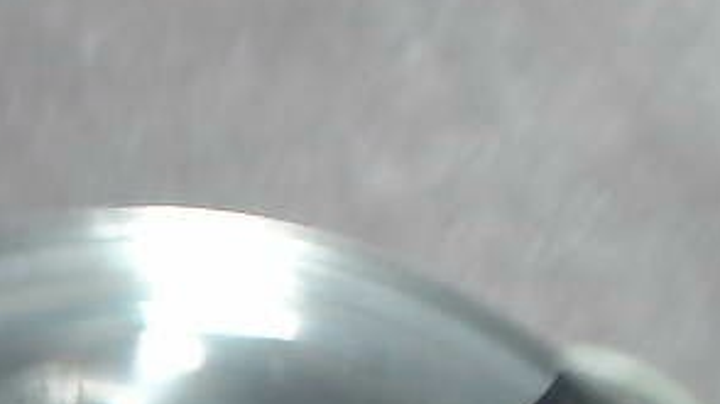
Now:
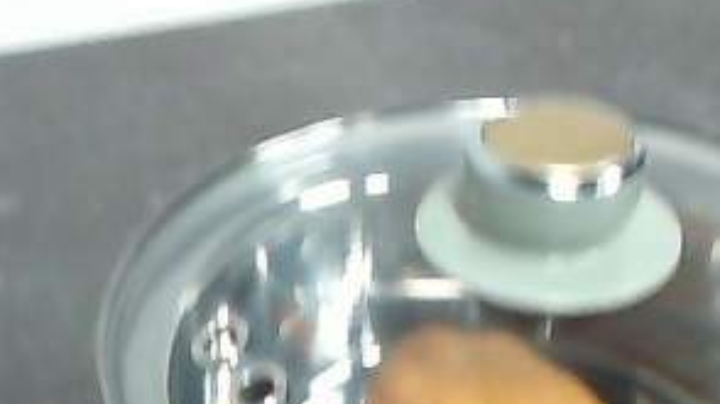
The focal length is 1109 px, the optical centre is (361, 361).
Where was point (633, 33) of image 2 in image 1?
out of view
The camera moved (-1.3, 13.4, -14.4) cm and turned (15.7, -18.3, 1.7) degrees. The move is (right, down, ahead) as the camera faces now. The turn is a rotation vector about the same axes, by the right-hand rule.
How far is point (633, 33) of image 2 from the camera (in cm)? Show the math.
Same point in image 1: out of view, so can't triangulate
Estimated depth ≈ 77.4 cm
